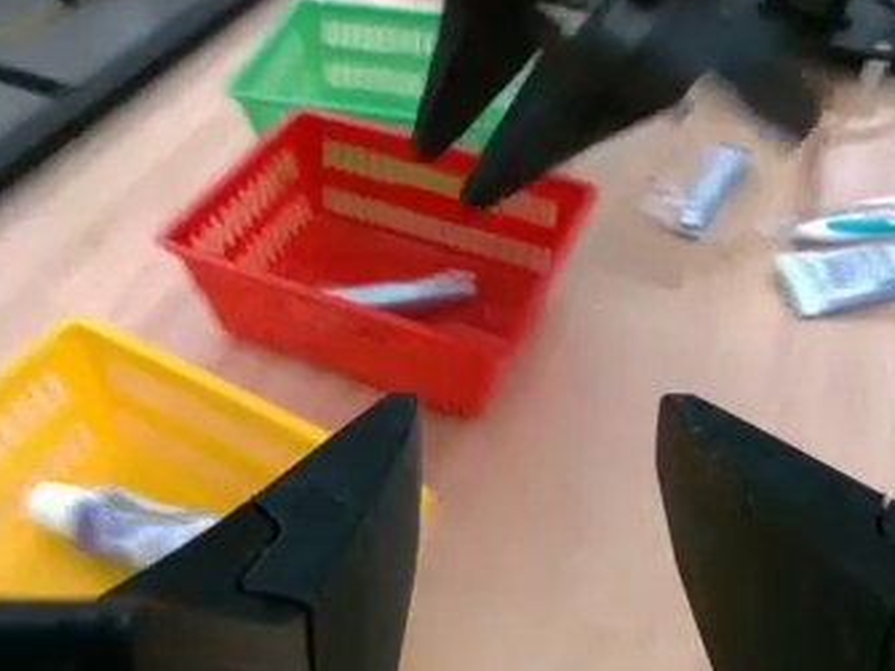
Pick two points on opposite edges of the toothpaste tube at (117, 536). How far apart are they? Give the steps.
Real span ≈ 2.2 cm
Edges: (113, 560), (127, 492)
Apparent span = √((127 − 113)² + (560 − 492)²) = 69 px
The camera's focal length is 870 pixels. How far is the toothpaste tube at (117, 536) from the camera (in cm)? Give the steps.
Depth = focal length × real span / apparent span = 870 × 2.2 / 69 = 27.7 cm
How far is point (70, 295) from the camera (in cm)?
39.6
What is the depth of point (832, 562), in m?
0.07
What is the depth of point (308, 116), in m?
0.41
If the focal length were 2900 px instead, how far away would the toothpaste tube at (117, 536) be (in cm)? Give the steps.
Depth = focal length × real span / apparent span = 2900 × 2.2 / 69 = 92.5 cm
